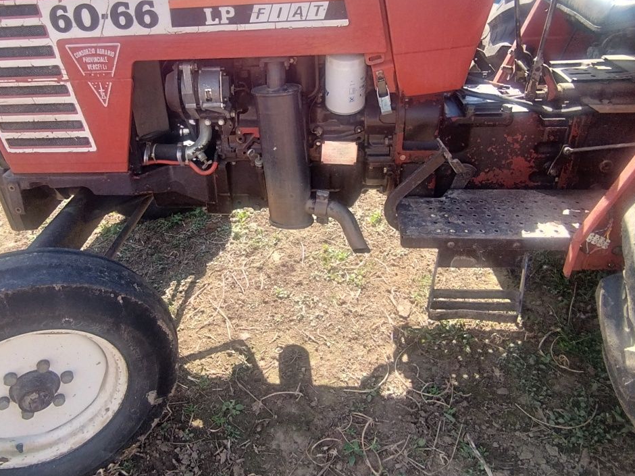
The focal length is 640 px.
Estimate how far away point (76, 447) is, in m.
1.392
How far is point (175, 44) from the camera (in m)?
1.363
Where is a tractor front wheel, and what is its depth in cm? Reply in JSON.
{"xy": [11, 381], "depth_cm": 134.8}
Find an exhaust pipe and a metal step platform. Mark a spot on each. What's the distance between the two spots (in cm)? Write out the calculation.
Exhaust pipe: at (284, 148), depth ≈ 146.6 cm
Metal step platform: at (488, 240), depth ≈ 145.4 cm
Difference in the image plane ≈ 50.4 cm
Depth difference = 146.6 - 145.4 = 1.2 cm
Distance = √(difference in the image plane² + depth difference²) = √(50.4² + 1.2²) = 50.4 cm
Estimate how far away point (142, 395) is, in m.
1.404
